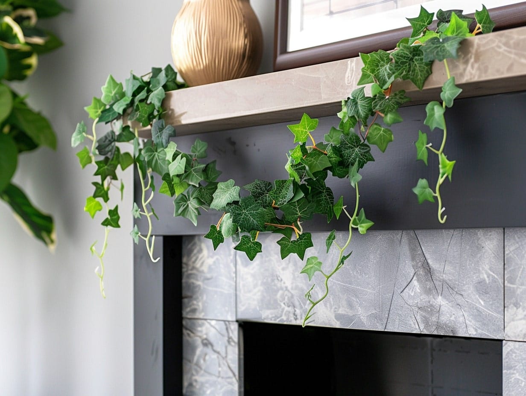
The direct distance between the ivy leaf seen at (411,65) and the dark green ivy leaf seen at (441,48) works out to 0.06 m.
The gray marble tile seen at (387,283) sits 1.54 m from the camera.
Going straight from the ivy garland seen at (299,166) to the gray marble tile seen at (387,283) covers 0.33 m.
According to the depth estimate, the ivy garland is 1.38 m from the camera.
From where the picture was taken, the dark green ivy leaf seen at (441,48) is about 1.27 m away.
